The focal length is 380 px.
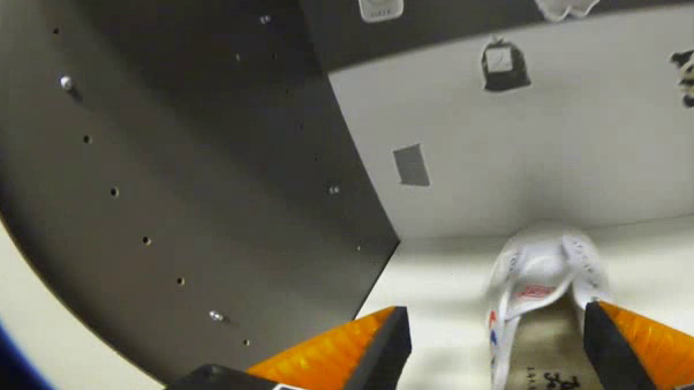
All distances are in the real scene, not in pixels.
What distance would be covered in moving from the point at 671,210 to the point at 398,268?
0.26 metres

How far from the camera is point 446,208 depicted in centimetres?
31.9

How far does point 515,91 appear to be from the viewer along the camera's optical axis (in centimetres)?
21.9

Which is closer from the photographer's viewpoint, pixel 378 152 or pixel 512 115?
pixel 512 115

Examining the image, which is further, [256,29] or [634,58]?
[256,29]

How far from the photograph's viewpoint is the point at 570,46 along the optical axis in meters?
0.18

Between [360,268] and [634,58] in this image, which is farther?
[360,268]

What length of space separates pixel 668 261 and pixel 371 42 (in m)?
0.30

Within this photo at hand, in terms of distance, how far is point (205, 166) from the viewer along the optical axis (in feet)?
0.67

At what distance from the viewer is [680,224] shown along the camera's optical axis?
21.6 cm

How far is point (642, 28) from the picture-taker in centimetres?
14.6

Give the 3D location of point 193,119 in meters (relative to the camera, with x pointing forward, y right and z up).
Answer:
(0.197, -0.092, 0.043)

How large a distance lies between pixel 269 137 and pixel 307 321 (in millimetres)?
148

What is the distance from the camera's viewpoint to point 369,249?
334 millimetres

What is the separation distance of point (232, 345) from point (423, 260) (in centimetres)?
21.1

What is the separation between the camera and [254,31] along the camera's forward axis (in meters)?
0.23

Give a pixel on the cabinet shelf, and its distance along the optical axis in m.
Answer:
[672, 272], 0.191 m

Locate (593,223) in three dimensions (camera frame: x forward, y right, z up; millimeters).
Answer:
(260, 202, -34)
